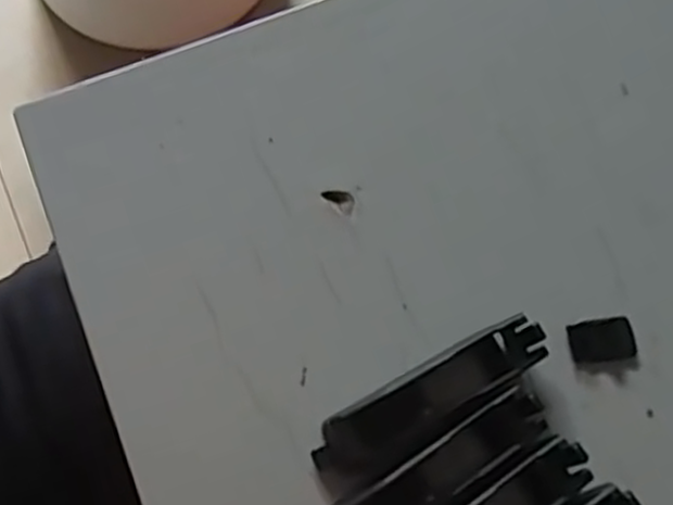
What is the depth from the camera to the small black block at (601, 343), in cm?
25.8
